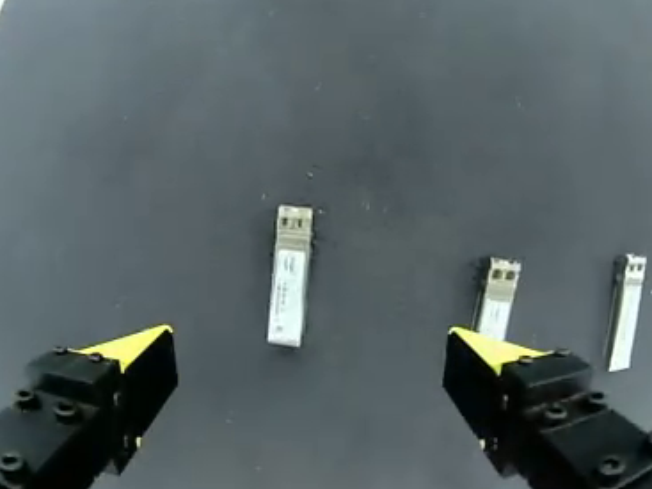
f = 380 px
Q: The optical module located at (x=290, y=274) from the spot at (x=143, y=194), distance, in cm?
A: 8.2 cm or so.
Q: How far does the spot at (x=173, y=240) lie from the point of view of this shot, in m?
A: About 0.162 m from the camera.
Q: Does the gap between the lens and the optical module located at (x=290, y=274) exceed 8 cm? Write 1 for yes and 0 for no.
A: 1
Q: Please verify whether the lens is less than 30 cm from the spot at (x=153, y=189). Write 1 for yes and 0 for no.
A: 1
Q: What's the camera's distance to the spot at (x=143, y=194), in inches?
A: The camera is 6.4 in from the spot at (x=143, y=194).
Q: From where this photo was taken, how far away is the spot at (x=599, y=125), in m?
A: Around 0.145 m.
